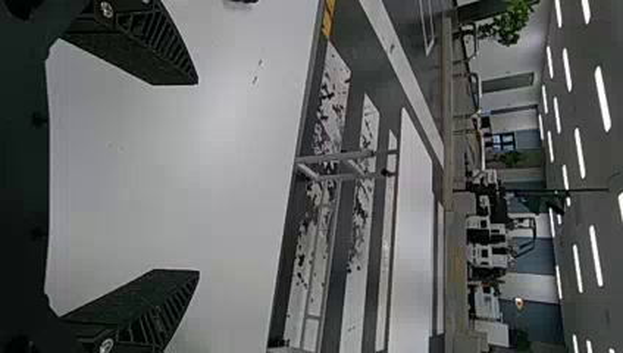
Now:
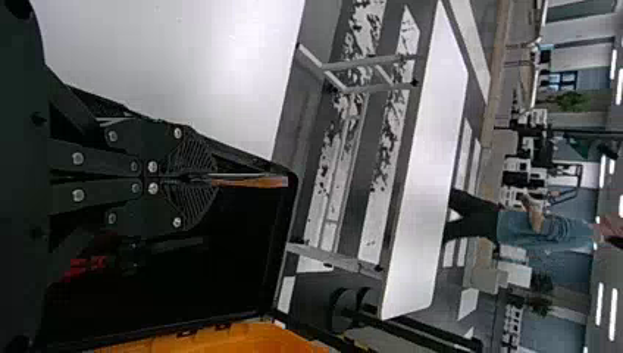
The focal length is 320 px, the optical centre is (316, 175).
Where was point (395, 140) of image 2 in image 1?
[367, 216]
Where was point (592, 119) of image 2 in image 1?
[534, 174]
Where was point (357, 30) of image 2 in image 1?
[324, 119]
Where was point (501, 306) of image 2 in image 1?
out of view
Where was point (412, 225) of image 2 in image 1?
[402, 329]
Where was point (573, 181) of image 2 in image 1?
[529, 233]
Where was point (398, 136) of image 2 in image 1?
[369, 211]
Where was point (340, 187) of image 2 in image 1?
[318, 275]
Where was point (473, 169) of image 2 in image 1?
[440, 233]
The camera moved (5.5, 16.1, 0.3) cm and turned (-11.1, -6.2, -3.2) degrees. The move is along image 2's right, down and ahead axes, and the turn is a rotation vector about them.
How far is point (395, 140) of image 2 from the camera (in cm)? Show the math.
In image 1: (367, 216)
Lens distortion: small
Without the rotation = (367, 216) rotated by (11.1, 6.2, 3.2) degrees = (402, 158)
Shift in y = 158 - 140 = 18 px
Pixels from centre = 158 - 175 = -17 px
Depth = (focal length · move down - pixels from centre · move ahead) / shift = (320 · 16.1 - (-17) · 0.3) / 18 = (5152 - (-5.1)) / 18 = 5157.1 / 18 = 286.5 cm
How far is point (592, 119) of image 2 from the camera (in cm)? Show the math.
In image 1: (534, 174)
Lens distortion: small
Without the rotation = (534, 174) rotated by (11.1, 6.2, 3.2) degrees = (595, 123)
Shift in y = 123 - 119 = 4 px, too small to triangulate
Depth ≈ 891.4 cm
